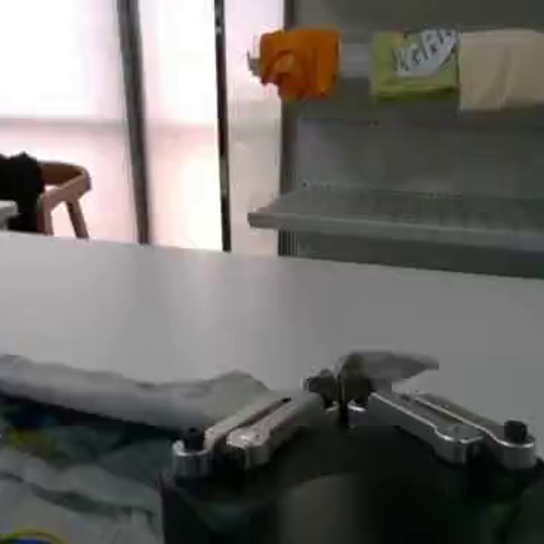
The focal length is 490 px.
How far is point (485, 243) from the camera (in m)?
1.129
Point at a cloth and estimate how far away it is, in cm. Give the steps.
Pixel: (506, 56)
Opposite edges: (507, 30), (507, 107)
Apparent size = 107 - 30 = 77 px
Physical size ≈ 15.4 cm
Distance from the camera = focal length × physical size / apparent size = 490 × 15.4 / 77 = 98.0 cm
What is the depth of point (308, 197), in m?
1.417
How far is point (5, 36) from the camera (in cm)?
194.5
